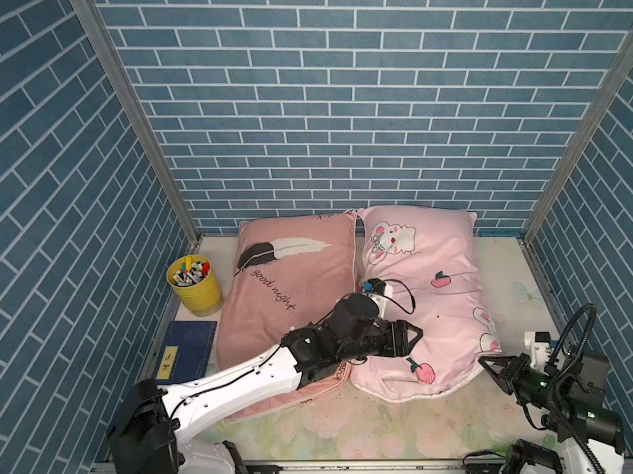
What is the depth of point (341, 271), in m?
1.051
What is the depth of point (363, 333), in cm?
58.0
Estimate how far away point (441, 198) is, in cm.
114.9
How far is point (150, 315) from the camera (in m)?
1.007
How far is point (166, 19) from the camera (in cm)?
77.0
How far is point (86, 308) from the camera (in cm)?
74.9
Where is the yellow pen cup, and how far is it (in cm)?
(192, 276), 94.5 cm
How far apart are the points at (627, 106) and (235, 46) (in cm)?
93.5
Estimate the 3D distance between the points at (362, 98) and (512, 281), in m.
0.714
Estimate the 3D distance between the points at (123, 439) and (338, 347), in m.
0.304
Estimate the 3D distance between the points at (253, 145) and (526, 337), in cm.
85.7
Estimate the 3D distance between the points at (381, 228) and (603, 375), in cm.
66.8
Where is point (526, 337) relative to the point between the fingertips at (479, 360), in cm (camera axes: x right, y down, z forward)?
8.6, -5.5, -2.9
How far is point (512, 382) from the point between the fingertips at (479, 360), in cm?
10.9
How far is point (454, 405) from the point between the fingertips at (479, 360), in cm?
17.3
